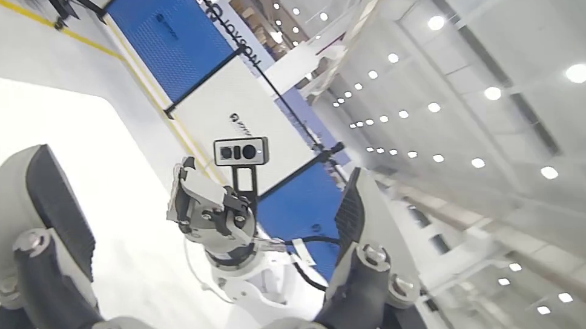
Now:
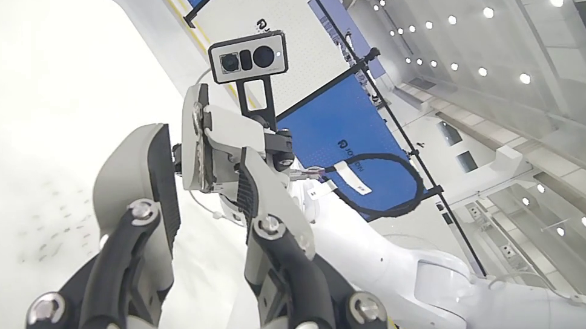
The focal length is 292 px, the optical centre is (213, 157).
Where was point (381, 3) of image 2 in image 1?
[339, 100]
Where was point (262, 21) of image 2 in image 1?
[234, 115]
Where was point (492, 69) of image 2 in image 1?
[447, 156]
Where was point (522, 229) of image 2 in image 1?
[507, 311]
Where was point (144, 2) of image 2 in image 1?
[128, 96]
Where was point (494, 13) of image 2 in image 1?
[440, 107]
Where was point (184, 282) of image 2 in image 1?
out of view
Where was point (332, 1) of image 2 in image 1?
[296, 99]
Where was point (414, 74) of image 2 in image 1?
[377, 162]
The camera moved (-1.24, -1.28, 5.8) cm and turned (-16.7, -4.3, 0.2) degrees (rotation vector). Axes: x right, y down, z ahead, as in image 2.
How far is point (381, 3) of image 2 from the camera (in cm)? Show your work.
Same point in image 1: (339, 100)
Lens distortion: small
Corrected for the turn = (339, 100) rotated by (16.7, 4.3, -0.2) degrees = (382, -2)
Shift in y = -2 - 3 = -5 px, too small to triangulate
Estimated depth ≈ 586.8 cm
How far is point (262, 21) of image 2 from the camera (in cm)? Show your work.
Same point in image 1: (234, 115)
Lens distortion: small
Corrected for the turn = (234, 115) rotated by (16.7, 4.3, -0.2) degrees = (259, 21)
Shift in x = 259 - 262 = -3 px, too small to triangulate
Estimated depth ≈ 295.2 cm
